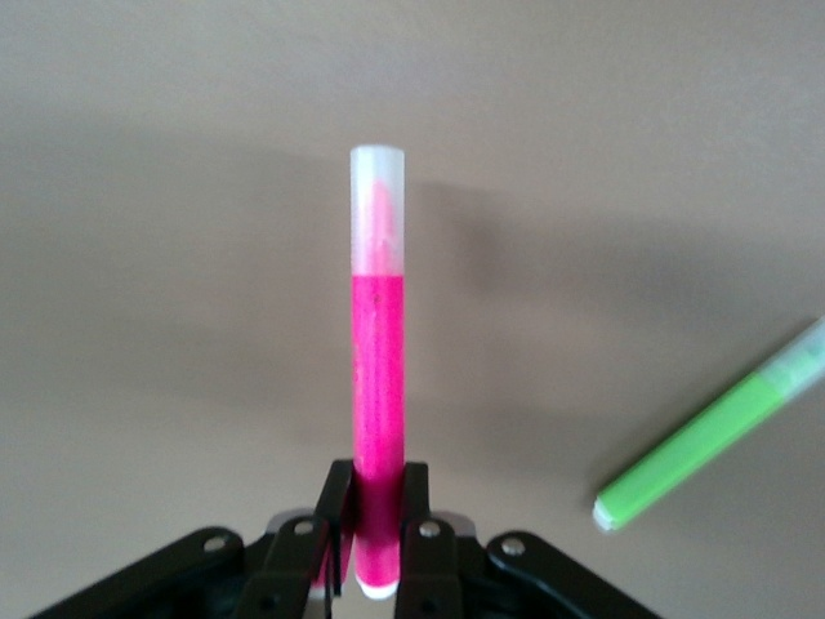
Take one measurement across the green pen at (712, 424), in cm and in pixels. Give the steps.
Real size ≈ 1.9 cm
Edges: (702, 411), (729, 446)
Size in the image = √((729 − 702)² + (446 − 411)²) = 44 px
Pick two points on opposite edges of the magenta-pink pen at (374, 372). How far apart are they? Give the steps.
Real size ≈ 1.4 cm
Edges: (353, 372), (402, 372)
Size in the image = 402 − 353 = 49 px
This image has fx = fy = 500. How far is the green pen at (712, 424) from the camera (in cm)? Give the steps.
Depth = focal length × real size / size in the image = 500 × 1.9 / 44 = 21.6 cm
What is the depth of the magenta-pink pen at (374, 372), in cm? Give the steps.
Depth = focal length × real size / size in the image = 500 × 1.4 / 49 = 14.3 cm
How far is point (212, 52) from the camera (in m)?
0.194
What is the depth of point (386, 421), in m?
0.142
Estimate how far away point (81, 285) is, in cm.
23.3
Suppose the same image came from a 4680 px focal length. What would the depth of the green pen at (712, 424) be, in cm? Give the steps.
Depth = focal length × real size / size in the image = 4680 × 1.9 / 44 = 202.1 cm
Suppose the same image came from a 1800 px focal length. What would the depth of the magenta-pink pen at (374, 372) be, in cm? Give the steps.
Depth = focal length × real size / size in the image = 1800 × 1.4 / 49 = 51.4 cm
